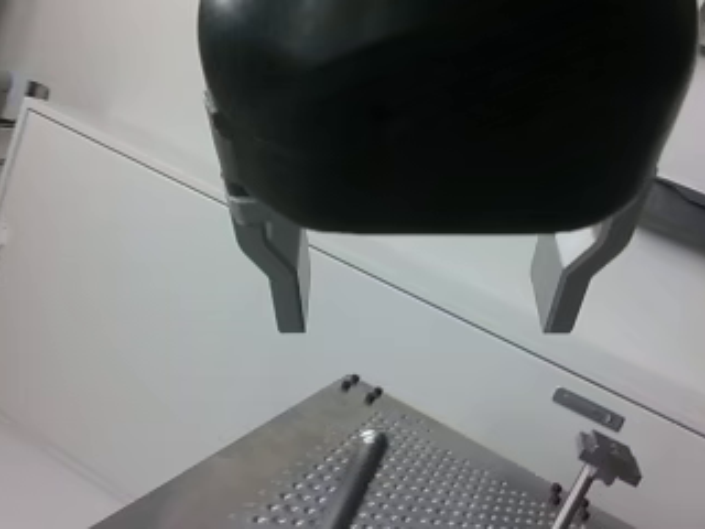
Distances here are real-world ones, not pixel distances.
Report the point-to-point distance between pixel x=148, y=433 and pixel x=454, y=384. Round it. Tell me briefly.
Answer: My estimate is 66 centimetres.
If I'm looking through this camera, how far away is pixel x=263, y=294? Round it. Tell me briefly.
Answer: I'd say 130 centimetres.
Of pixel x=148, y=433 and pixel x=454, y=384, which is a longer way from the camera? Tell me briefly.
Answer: My answer is pixel x=148, y=433.
